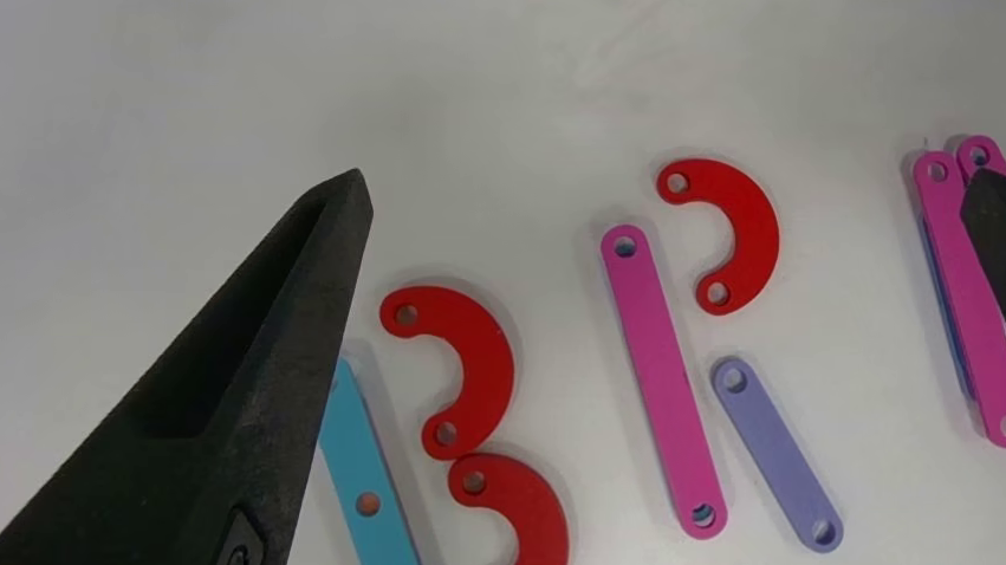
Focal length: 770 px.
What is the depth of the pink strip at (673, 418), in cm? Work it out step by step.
Real span ≈ 13.2 cm
Endpoints: (618, 226), (708, 537)
Span in the image = √((708 - 618)² + (537 - 226)²) = 324 px
Depth = focal length × real span / span in the image = 770 × 13.2 / 324 = 31.4 cm
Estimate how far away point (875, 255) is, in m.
0.34
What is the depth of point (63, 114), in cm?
32.1
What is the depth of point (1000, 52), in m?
0.36
